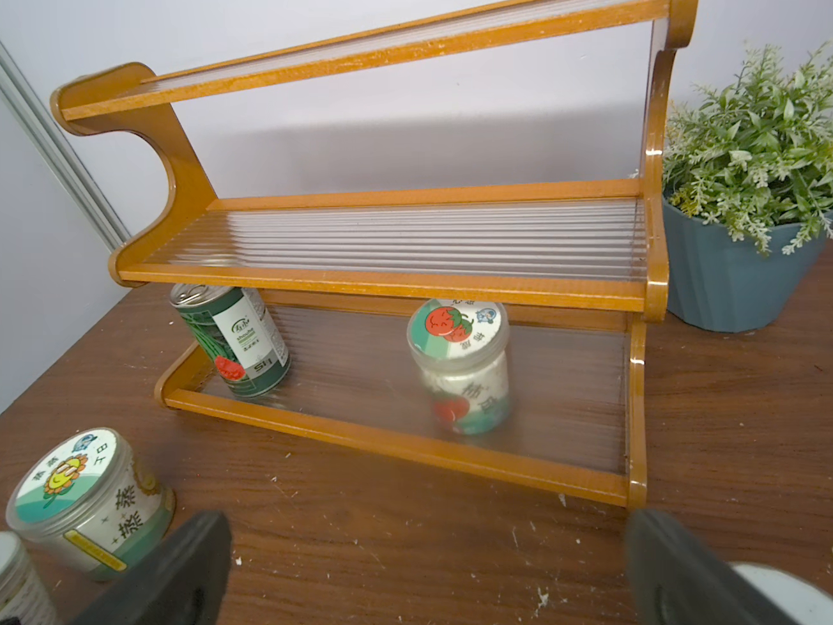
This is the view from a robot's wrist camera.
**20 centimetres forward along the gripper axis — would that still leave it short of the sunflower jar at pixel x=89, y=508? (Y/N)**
N

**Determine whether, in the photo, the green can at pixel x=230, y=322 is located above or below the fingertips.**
above

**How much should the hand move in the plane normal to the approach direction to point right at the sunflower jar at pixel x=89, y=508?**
left by 10 inches and down by 8 inches

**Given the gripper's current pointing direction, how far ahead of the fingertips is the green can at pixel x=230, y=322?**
12 inches

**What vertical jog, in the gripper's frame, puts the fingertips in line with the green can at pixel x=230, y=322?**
down by 5 inches

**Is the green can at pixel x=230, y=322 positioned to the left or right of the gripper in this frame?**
left

